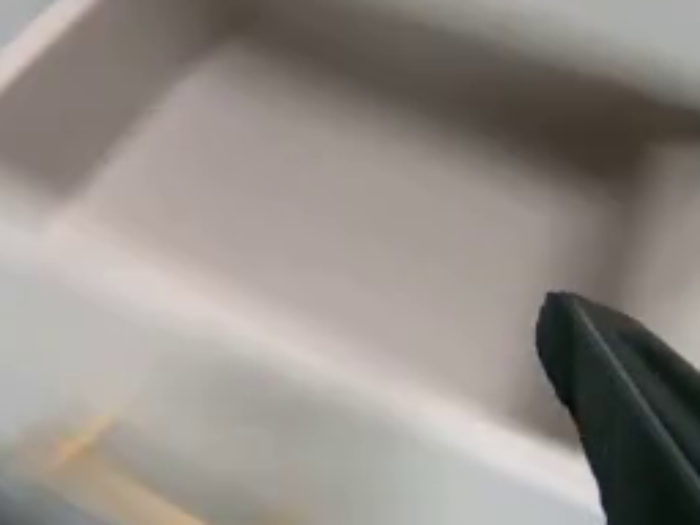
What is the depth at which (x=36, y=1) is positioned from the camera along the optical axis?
449mm

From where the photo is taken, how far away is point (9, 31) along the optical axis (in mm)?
469

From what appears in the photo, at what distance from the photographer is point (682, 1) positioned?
0.352 metres

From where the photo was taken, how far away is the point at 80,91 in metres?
0.448

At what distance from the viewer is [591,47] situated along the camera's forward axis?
0.372 meters
